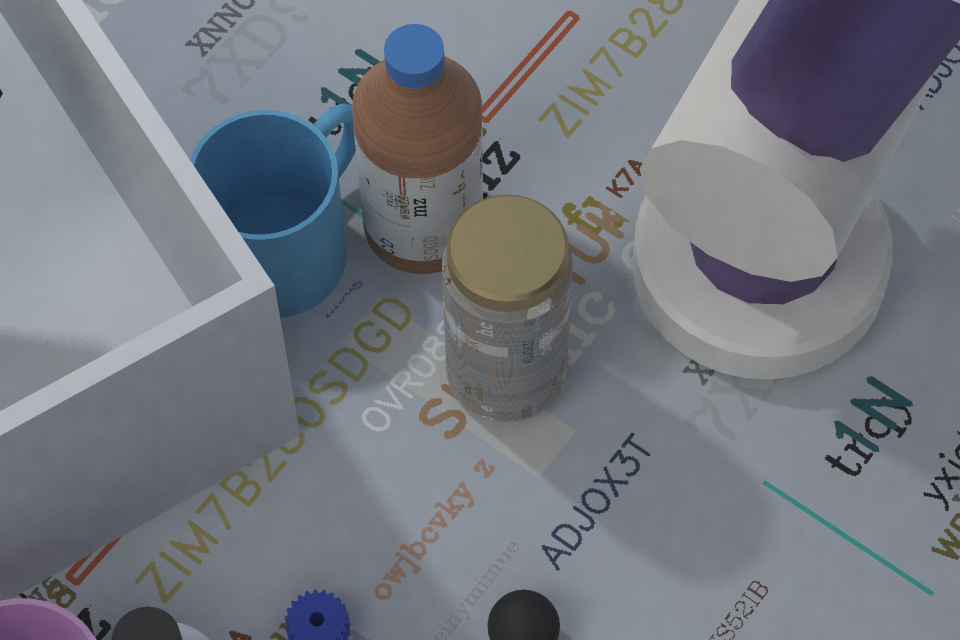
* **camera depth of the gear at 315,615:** 1.23 m.
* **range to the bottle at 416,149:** 1.23 m.
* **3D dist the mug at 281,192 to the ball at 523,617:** 0.30 m.
